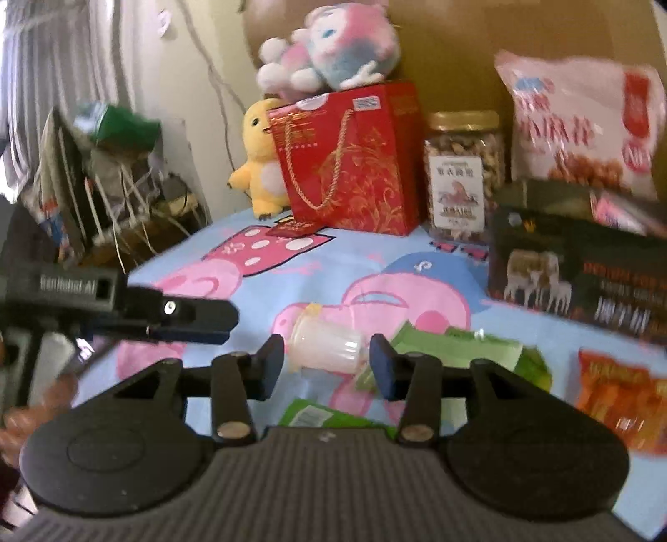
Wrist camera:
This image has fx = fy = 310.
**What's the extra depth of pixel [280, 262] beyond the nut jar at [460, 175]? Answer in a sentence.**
Pixel [280, 262] is 77 millimetres farther back.

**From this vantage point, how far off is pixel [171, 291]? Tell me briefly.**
370 millimetres or so.

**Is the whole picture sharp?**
No, the picture is somewhat soft, and the lettering on the packages is blurry in places.

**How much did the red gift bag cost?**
The photo doesn't show what the gift bag cost, so I can't tell.

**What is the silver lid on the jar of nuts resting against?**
The lid on the jar of nuts is gold-coloured, not silver, and it is screwed onto the jar.

